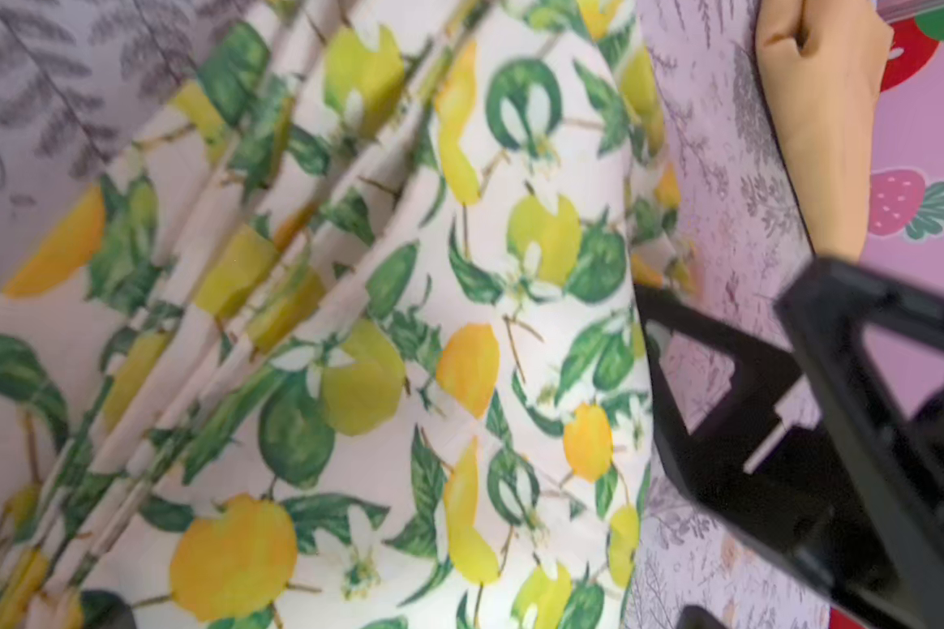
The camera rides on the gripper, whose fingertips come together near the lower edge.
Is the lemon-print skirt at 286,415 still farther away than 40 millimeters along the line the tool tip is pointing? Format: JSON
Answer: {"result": false}
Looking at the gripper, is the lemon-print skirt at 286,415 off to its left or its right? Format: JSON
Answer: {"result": "left"}
